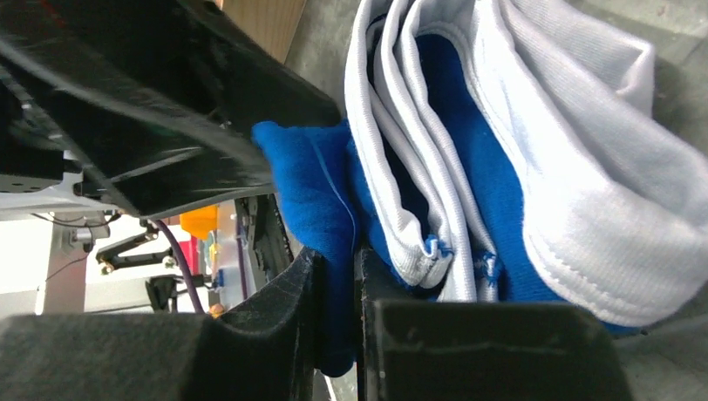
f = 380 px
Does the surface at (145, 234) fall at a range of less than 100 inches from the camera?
yes

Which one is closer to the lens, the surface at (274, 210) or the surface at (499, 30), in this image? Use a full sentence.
Looking at the surface at (274, 210) and the surface at (499, 30), the camera sits closer to the surface at (499, 30).

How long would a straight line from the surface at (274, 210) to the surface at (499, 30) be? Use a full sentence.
The distance from the surface at (274, 210) to the surface at (499, 30) is 10.7 inches.

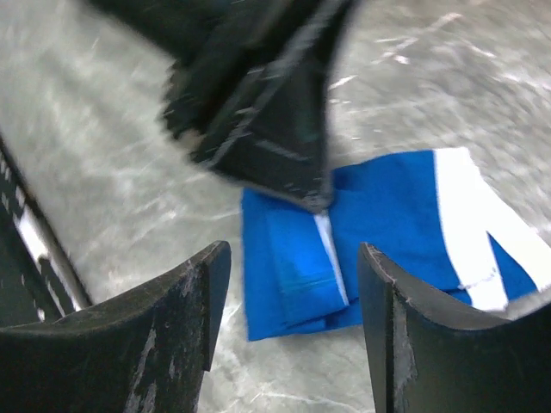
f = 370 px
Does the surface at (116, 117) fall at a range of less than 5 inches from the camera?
no

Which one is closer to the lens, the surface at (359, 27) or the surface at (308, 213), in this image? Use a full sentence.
Looking at the surface at (359, 27) and the surface at (308, 213), the camera sits closer to the surface at (308, 213).

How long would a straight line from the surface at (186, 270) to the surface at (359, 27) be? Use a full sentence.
The distance from the surface at (186, 270) to the surface at (359, 27) is 9.2 inches.

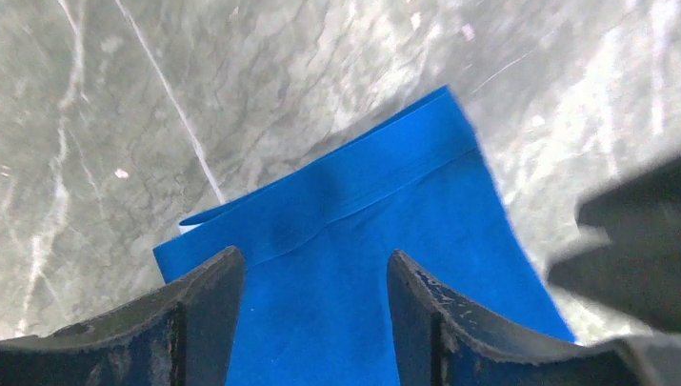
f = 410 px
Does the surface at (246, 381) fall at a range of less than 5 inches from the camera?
no

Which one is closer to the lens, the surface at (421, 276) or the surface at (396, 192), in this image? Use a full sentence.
Looking at the surface at (421, 276) and the surface at (396, 192), the camera sits closer to the surface at (421, 276).

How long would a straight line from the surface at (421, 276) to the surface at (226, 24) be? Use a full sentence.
The distance from the surface at (421, 276) to the surface at (226, 24) is 5.7 inches.

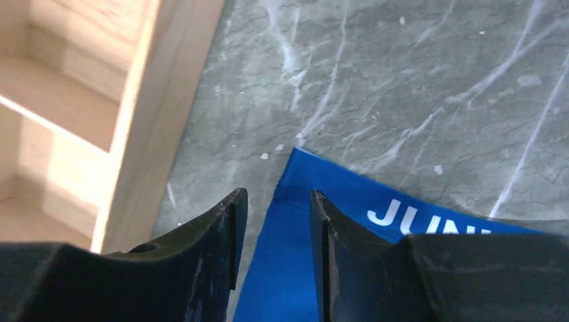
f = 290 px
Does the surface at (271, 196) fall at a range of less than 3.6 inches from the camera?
no

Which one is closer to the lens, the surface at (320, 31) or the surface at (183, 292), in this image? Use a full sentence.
Looking at the surface at (320, 31) and the surface at (183, 292), the camera sits closer to the surface at (183, 292).

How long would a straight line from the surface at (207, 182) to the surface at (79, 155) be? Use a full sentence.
The distance from the surface at (207, 182) to the surface at (79, 155) is 3.6 inches.

